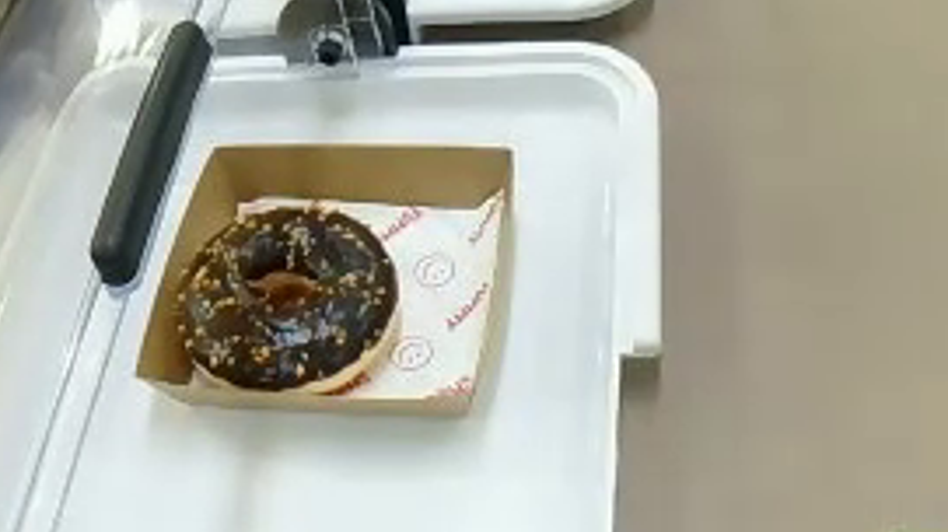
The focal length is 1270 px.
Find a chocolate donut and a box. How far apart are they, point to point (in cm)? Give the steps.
Chocolate donut: at (288, 292), depth: about 52.9 cm
Box: at (421, 176), depth: about 57.0 cm
Offset across the image: about 7.5 cm
Depth offset = 57.0 - 52.9 = 4.1 cm
Distance = sqrt(offset across the image^2 + depth offset^2) = sqrt(7.5^2 + 4.1^2) = 8.5 cm
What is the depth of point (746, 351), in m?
0.511
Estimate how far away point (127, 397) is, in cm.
53.5
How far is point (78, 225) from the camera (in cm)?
35.7
